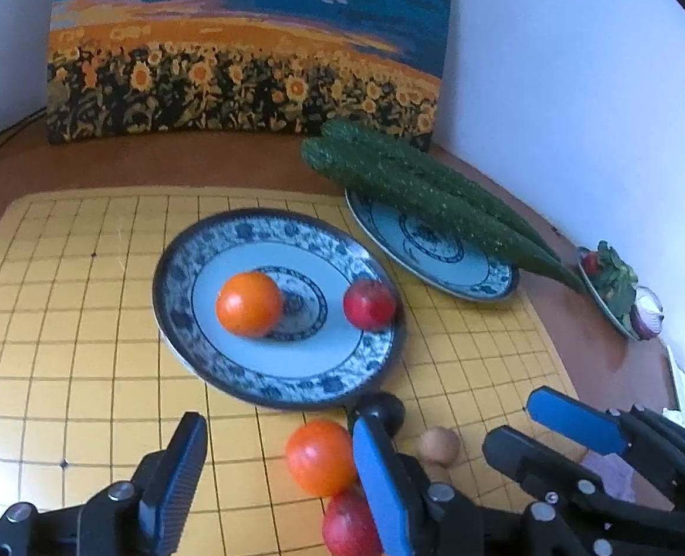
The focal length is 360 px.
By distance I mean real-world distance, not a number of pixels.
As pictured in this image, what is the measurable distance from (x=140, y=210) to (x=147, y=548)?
234mm

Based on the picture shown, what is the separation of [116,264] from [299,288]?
0.12m

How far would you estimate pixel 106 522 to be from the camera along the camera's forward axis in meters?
0.05

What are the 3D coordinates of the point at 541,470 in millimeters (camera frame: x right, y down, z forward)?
(77, 65, 104)

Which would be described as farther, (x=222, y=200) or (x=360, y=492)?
(x=222, y=200)

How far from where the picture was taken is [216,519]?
0.12 m

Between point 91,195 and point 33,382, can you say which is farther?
point 91,195

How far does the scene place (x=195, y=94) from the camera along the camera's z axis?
323mm

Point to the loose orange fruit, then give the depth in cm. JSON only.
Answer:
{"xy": [320, 457], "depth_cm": 13.0}

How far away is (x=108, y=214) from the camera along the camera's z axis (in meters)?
0.22

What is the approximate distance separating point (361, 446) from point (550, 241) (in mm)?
505

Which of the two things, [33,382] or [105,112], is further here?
[105,112]

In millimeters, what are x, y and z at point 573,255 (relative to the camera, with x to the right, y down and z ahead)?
(374, -49, 492)

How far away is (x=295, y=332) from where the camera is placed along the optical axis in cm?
19.6

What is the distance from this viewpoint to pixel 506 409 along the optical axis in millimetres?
219

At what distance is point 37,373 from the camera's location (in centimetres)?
12.6

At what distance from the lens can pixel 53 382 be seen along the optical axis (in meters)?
0.13

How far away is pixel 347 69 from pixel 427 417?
1.277 ft
